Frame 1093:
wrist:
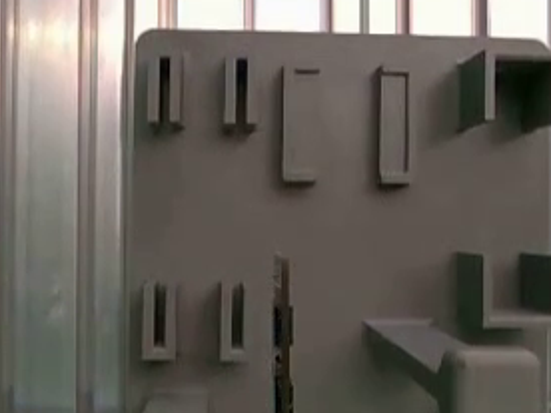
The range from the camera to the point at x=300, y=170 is fifteen inches.
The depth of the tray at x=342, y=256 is fifteen inches.
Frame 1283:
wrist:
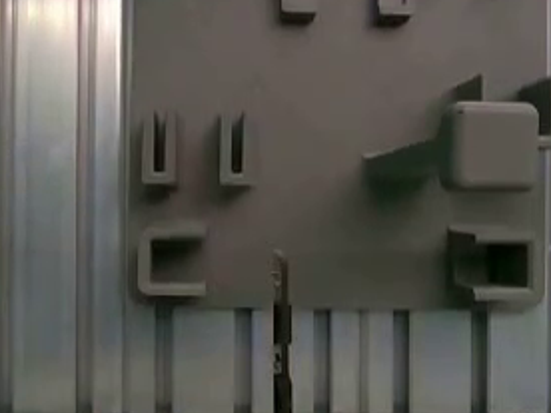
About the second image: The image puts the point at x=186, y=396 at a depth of fifteen inches.
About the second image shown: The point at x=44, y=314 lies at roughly fifteen inches from the camera.
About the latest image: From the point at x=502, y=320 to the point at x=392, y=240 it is three inches.
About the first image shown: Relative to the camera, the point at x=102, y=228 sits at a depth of fifteen inches.
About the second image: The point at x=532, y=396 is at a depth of sixteen inches.
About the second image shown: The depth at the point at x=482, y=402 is sixteen inches.
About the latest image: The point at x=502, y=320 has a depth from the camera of sixteen inches.
